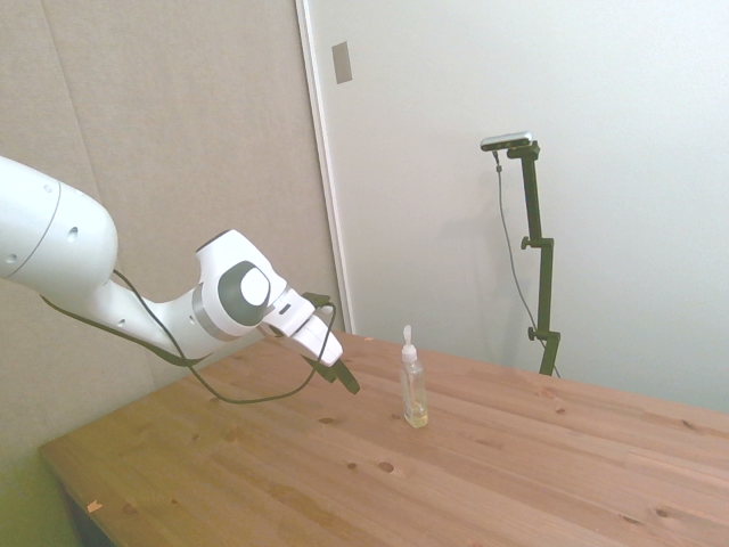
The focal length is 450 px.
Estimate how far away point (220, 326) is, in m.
0.60
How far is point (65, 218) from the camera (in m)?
0.44
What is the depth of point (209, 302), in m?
0.60
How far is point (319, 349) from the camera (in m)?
0.69
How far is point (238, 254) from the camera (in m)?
0.67
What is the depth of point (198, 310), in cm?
60.8
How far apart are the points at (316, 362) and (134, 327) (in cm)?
33.4
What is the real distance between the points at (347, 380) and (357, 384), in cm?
2.4
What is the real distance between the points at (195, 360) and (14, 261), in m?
0.30
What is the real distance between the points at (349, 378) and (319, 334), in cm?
12.6
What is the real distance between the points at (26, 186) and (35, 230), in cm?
4.2
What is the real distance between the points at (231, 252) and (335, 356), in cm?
22.2
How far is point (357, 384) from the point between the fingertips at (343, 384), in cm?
4.9
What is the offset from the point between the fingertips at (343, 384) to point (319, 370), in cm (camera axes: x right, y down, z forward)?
-4.6, -2.1, 1.8
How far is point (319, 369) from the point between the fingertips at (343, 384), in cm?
5.4
